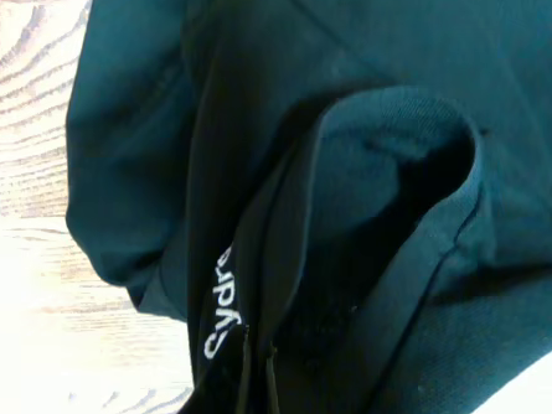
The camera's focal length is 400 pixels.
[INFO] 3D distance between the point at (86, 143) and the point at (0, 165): 0.067 m
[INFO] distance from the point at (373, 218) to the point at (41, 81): 0.198 m
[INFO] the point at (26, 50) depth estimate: 0.212 m
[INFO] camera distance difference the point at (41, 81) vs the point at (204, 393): 0.157 m
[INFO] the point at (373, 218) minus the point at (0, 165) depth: -0.032 m
